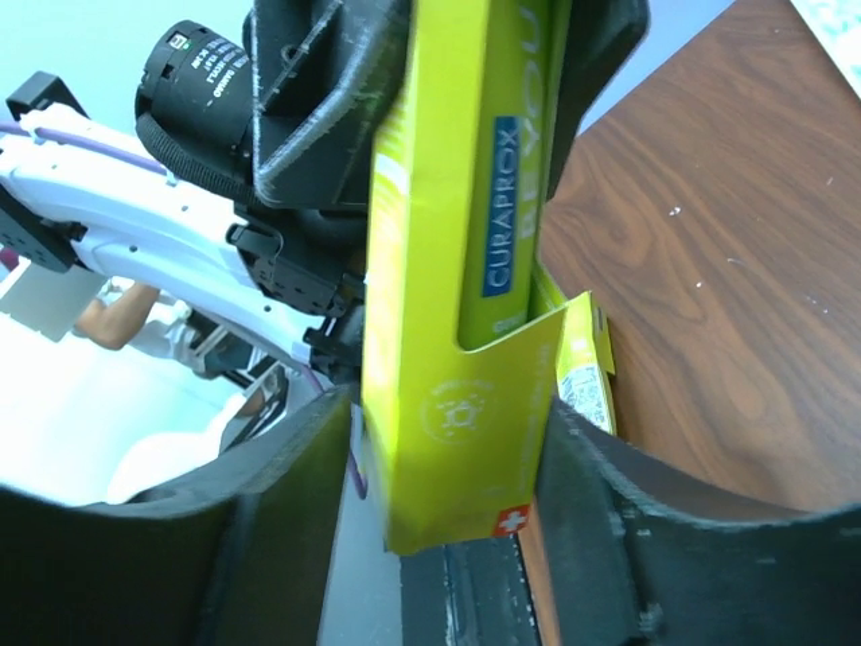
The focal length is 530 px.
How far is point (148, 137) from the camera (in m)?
0.23
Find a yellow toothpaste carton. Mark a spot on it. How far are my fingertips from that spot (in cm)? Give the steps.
Where the fingertips would meet: pixel (436, 395), depth ~ 14.9 cm
Yellow toothpaste carton: pixel (462, 342), depth ~ 10.5 cm
Forward = object depth - fingertip depth = 10.5 - 14.9 = -4.4 cm
Right of the fingertips ~ 0.6 cm
Down from the fingertips ~ -1.6 cm
Total distance = sqrt(forward**2 + right**2 + down**2) = sqrt((-4.4)**2 + 0.6**2 + (-1.6)**2) = 4.7 cm
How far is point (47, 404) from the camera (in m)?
1.93
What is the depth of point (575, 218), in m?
0.53
